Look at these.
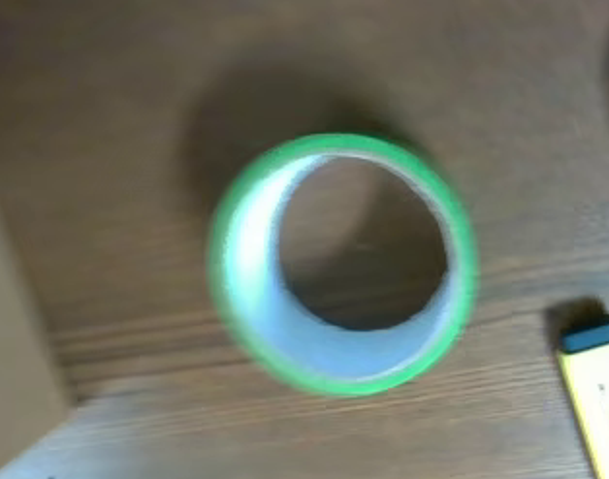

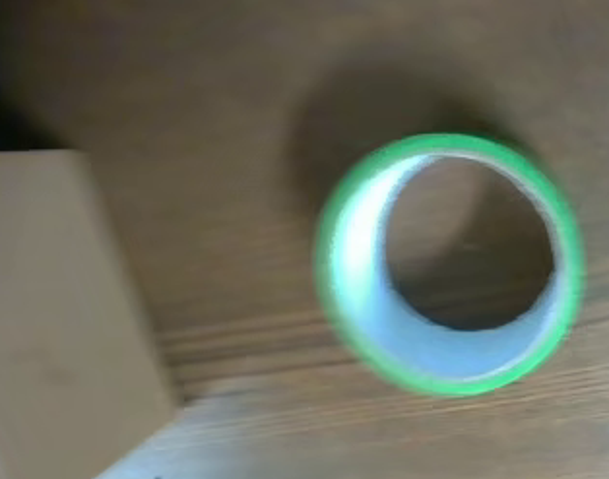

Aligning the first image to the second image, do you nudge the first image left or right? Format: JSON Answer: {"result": "right"}
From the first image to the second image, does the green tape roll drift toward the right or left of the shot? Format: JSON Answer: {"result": "right"}
